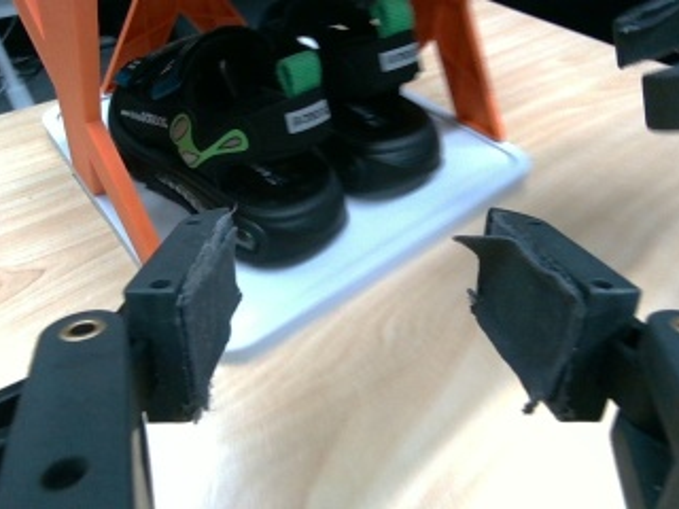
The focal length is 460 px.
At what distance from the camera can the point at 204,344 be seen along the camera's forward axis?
8.5 centimetres

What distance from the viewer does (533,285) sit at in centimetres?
8.9

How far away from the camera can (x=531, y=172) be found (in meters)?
0.318

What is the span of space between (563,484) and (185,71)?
237 mm

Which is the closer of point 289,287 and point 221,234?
point 221,234

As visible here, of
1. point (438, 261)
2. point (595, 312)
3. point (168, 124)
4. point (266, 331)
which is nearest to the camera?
point (595, 312)

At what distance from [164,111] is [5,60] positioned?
1809 mm

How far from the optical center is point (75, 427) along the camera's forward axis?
53 mm

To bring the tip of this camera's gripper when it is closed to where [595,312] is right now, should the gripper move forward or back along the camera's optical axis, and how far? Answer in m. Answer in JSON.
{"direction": "back", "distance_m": 0.031}

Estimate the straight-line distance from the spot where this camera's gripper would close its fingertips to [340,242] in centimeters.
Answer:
14.0

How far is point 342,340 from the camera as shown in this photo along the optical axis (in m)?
0.218

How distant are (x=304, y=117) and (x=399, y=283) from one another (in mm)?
98

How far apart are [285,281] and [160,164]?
0.095 meters

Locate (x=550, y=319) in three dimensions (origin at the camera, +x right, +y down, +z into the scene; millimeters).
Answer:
(38, 12, 85)

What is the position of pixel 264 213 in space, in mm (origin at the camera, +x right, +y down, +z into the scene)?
(-36, -20, 221)

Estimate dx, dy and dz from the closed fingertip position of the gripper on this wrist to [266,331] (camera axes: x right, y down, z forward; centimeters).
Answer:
(-3.5, 4.0, 10.0)

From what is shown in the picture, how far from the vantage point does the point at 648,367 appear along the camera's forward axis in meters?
0.070

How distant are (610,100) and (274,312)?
1.160ft

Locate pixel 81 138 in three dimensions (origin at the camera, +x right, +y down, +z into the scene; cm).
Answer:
(-11.6, -5.2, 20.4)

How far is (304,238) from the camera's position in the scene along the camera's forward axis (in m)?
0.228

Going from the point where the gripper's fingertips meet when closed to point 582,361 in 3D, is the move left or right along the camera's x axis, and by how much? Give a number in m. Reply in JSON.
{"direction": "right", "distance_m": 0.040}

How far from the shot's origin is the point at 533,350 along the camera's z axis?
0.090m

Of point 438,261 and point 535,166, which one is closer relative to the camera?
point 438,261

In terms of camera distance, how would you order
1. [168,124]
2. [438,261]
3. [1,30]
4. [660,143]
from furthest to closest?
1. [1,30]
2. [660,143]
3. [438,261]
4. [168,124]

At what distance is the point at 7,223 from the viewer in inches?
10.19

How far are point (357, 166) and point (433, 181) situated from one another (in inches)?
2.25

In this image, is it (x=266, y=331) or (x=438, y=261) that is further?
(x=438, y=261)
